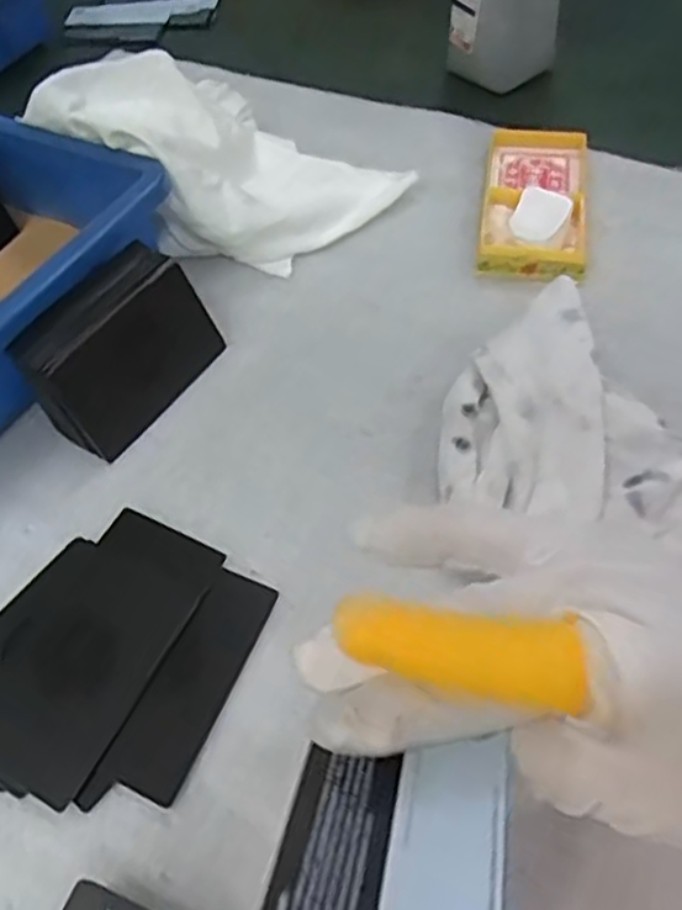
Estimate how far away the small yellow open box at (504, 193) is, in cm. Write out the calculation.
Edges: (532, 130), (532, 277)
True span: about 8.1 cm
Apparent span = 277 - 130 = 147 px
Focal length: about 830 px
Depth = focal length * true span / apparent span = 830 * 8.1 / 147 = 45.7 cm
